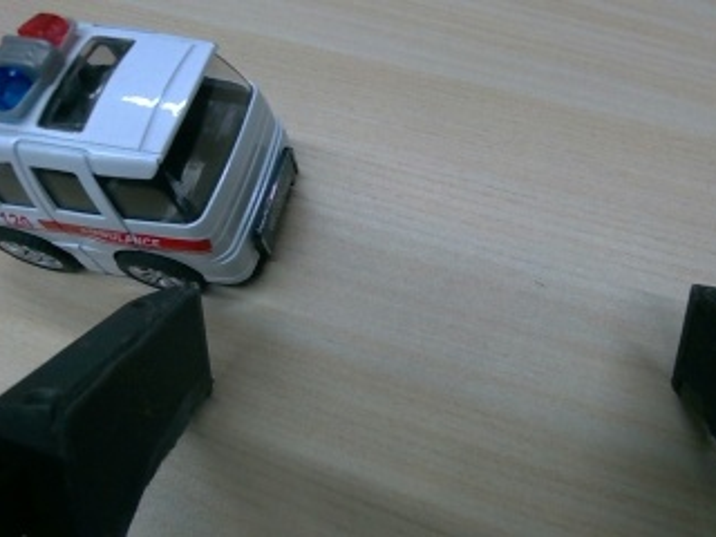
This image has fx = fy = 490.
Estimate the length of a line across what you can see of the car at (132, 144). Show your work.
Actual size ≈ 4.9 cm
Edges: (110, 274), (153, 31)
Size in the image = √((153 − 110)² + (274 − 31)²) = 247 px
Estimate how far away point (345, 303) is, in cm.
10.4
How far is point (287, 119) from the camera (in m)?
0.13
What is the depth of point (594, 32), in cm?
13.9
